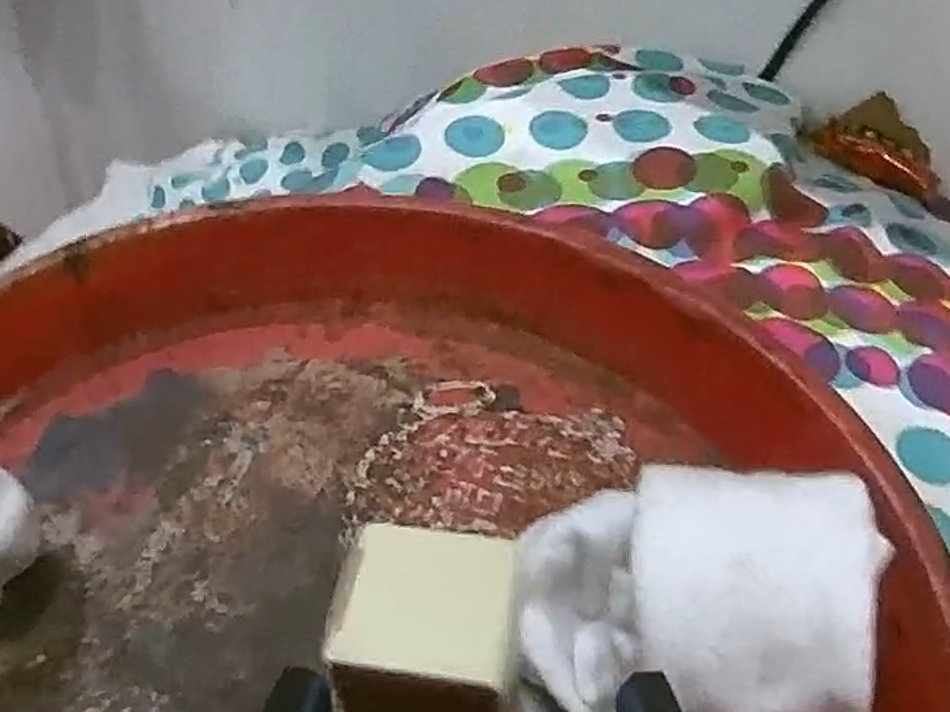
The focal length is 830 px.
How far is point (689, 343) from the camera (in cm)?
22.5
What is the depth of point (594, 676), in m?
0.169
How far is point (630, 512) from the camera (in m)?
0.167
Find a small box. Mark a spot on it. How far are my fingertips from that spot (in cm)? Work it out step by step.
Where the fingertips would meet: at (476, 695), depth ≈ 12.9 cm
Small box: at (419, 629), depth ≈ 12.8 cm
Ahead = object depth − fingertip depth = 12.8 − 12.9 = -0.1 cm
Right of the fingertips ≈ -0.9 cm
Down from the fingertips ≈ -1.1 cm
Distance = √(ahead² + right² + down²) = √((-0.1)² + (-0.9)² + (-1.1)²) = 1.4 cm
